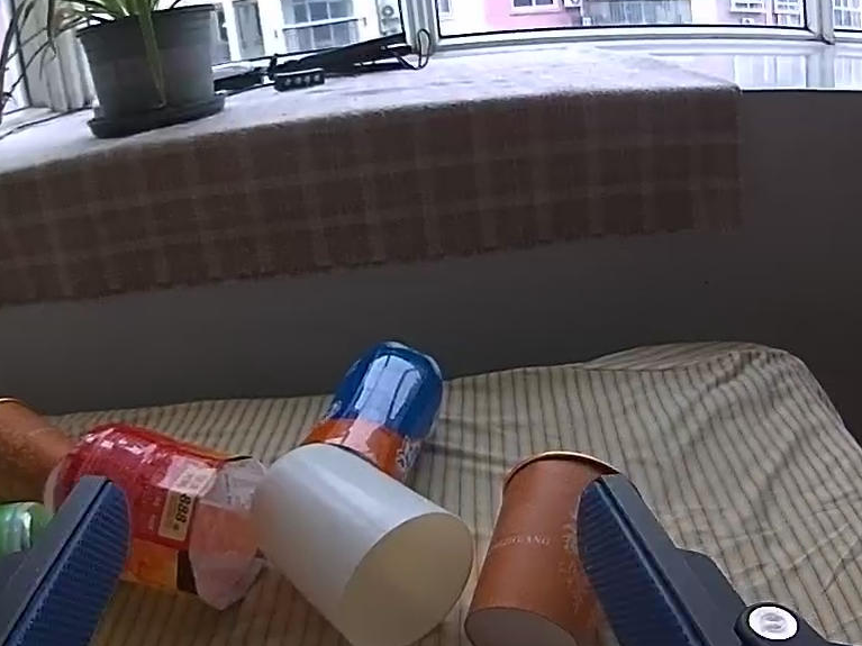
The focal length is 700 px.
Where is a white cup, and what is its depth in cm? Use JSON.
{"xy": [370, 553], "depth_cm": 26.1}
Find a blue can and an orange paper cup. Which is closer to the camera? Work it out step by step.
Blue can: pixel (389, 396), depth ≈ 39.1 cm
Orange paper cup: pixel (533, 613), depth ≈ 24.1 cm
Compare the depths: 24.1 < 39.1
Answer: orange paper cup
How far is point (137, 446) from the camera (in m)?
0.329
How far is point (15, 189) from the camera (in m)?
0.571
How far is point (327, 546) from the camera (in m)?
0.275
